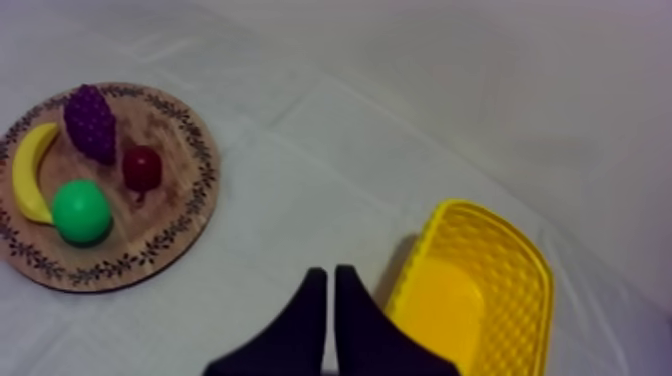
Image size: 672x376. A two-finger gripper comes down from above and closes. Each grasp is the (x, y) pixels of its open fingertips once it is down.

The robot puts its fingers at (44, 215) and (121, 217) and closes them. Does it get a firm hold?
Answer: Yes

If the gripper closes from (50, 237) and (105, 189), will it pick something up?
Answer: Yes

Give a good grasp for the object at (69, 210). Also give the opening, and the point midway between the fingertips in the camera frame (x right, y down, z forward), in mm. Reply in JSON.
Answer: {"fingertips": [[47, 232], [116, 201]], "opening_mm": 84, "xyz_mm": [-266, 27, 324]}

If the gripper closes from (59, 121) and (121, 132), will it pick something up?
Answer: Yes

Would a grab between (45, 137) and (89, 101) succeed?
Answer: No

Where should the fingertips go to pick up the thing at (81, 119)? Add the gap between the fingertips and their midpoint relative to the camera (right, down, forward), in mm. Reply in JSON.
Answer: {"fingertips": [[67, 144], [117, 115]], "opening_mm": 78, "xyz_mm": [-309, -73, 396]}

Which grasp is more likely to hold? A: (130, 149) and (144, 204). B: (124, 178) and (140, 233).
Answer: A

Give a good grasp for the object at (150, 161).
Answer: [[106, 168], [180, 172]]

